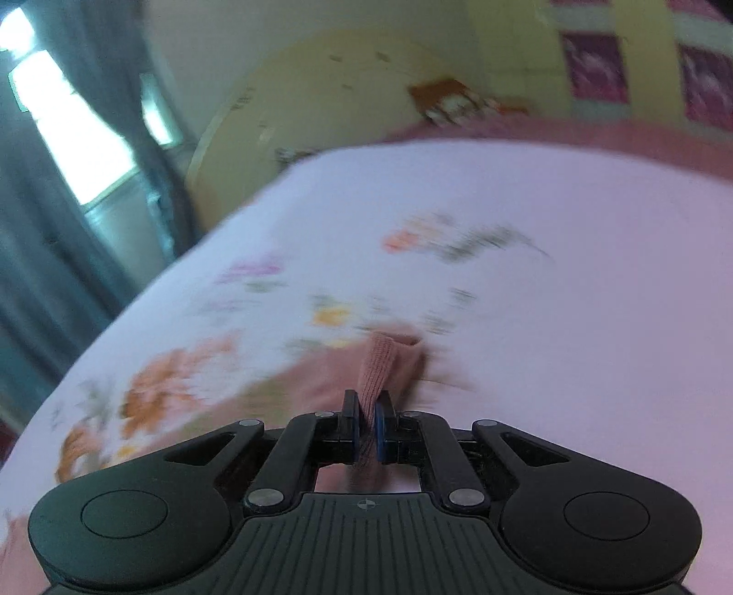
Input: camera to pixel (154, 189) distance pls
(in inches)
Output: 39.1 in.
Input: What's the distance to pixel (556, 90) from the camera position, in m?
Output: 1.479 m.
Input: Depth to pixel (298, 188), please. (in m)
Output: 0.533 m.
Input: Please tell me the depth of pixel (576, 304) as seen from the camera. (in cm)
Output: 19.1 cm.
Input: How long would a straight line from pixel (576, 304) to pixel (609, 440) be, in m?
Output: 0.095 m.
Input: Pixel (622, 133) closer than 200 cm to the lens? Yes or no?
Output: Yes.
